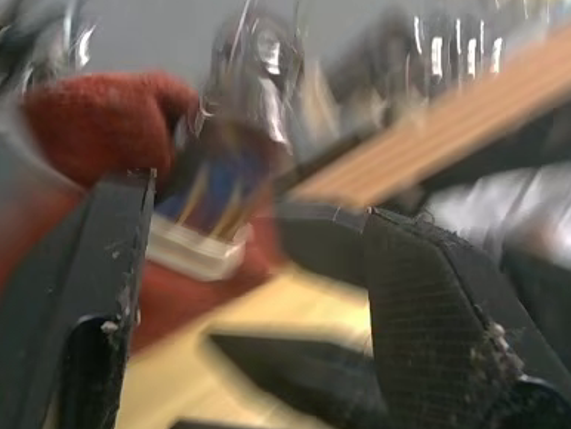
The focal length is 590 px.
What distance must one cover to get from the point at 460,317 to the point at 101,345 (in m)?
0.043

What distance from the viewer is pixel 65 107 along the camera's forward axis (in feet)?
0.310

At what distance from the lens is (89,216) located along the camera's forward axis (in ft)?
0.247

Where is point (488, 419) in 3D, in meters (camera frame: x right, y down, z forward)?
(0.022, 0.022, 0.068)

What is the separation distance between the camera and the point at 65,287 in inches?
2.51

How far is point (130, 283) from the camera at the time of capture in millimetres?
67

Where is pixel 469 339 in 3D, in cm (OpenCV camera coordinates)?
(2.1, 1.5, 7.2)

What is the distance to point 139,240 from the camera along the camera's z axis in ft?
0.246

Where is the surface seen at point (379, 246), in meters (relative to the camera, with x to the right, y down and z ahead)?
(0.015, 0.005, 0.100)

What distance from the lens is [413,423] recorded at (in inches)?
3.17

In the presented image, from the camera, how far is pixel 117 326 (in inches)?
2.42

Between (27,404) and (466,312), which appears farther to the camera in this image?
(466,312)

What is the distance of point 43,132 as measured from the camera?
97mm

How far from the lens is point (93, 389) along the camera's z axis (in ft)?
0.210

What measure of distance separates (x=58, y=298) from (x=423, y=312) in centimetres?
4.8

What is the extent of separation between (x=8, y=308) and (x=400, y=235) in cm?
5.9

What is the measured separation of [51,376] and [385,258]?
58 mm

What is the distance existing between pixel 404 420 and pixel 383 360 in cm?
1.1
